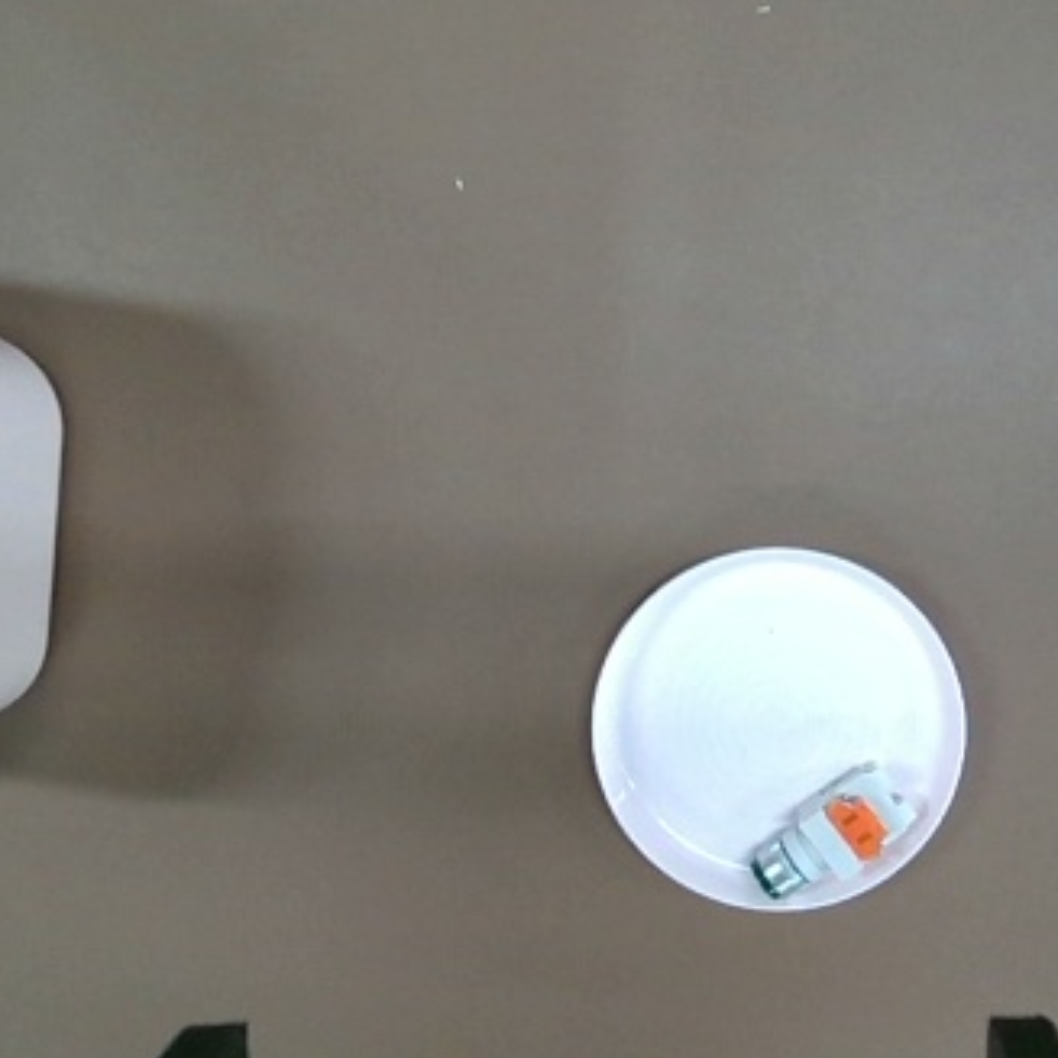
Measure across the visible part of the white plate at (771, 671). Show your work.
Real size ≈ 18.5 cm
Edges: (593, 731), (965, 731)
Size in pixels = 965 − 593 = 372 px
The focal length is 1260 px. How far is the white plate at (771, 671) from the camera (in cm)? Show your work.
Depth = focal length × real size ÷ size in pixels = 1260 × 18.5 ÷ 372 = 62.7 cm
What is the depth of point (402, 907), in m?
0.664
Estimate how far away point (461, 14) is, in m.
0.600
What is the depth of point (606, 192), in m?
0.607
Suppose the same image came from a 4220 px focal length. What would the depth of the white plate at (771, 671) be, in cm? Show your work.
Depth = focal length × real size ÷ size in pixels = 4220 × 18.5 ÷ 372 = 209.9 cm
